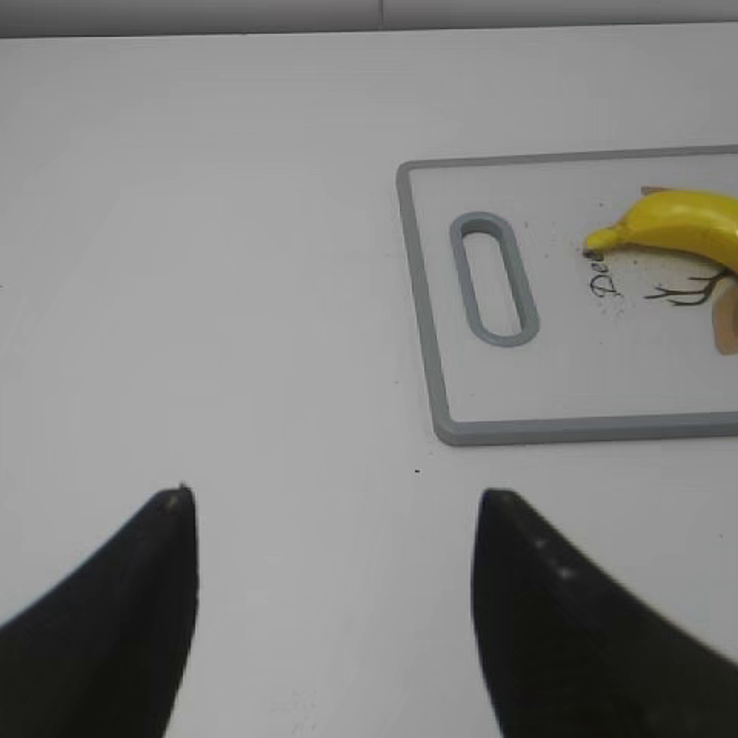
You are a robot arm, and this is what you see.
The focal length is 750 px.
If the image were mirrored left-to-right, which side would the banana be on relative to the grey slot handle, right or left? left
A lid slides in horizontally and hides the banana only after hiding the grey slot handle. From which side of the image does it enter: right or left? left
